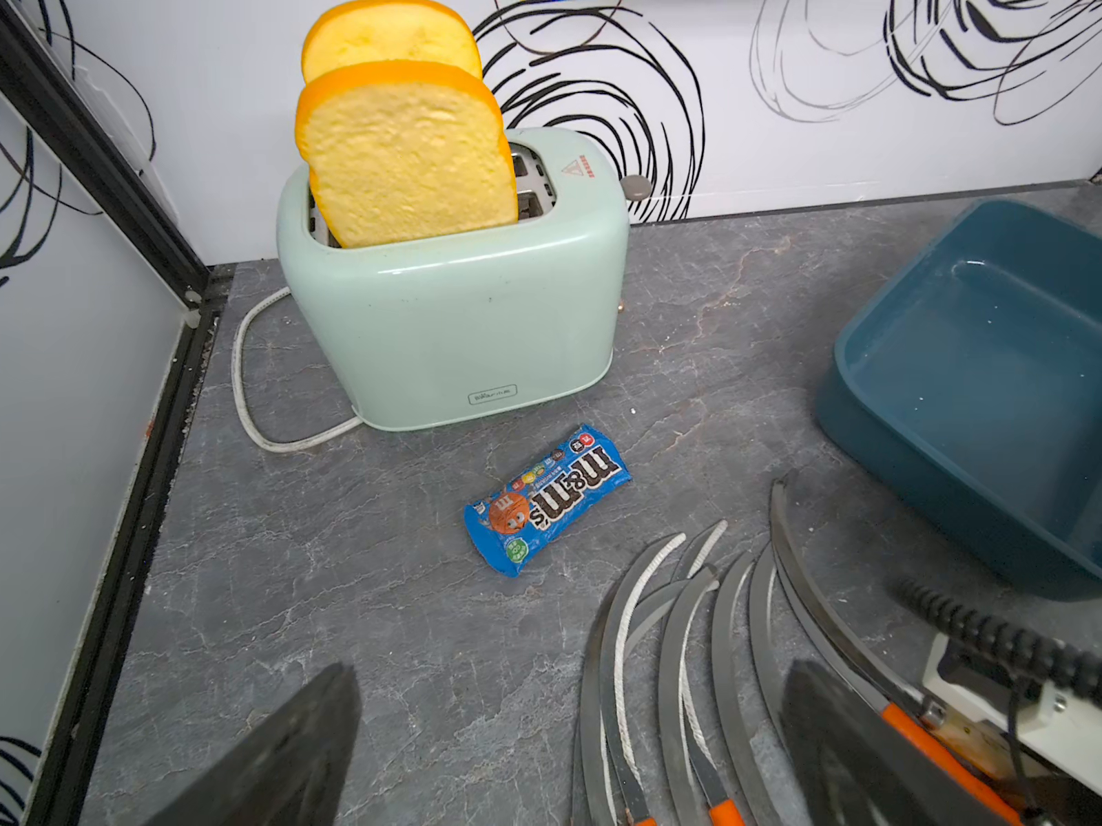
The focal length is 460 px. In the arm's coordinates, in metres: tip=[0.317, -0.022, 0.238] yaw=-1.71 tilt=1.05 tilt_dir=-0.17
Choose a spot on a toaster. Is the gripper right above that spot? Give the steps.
Toaster: pixel (465, 325)
Going straight down, the gripper lands at: (554, 722)
Gap right in the picture ≈ -0.062 m
Gap up in the picture ≈ 0.201 m
Picture right, in the arm's axes = (cos(yaw), sin(yaw)) = (cos(-1.71), sin(-1.71)) = (-0.139, -0.990)
Picture up, in the arm's axes = (-sin(yaw), cos(yaw)) = (0.990, -0.139)
Move = gap right × picture right + gap up × picture up = -0.062 × (-0.139, -0.990) + 0.201 × (0.990, -0.139) = (0.208, 0.033) m
Target = tip + move = (0.317, -0.022) + (0.208, 0.033) = (0.525, 0.011) m
Distance to move = √(0.208² + 0.033²) = 0.211 m
Lined up (within 0.02 m)? 0.211 ≥ 0.02, so no
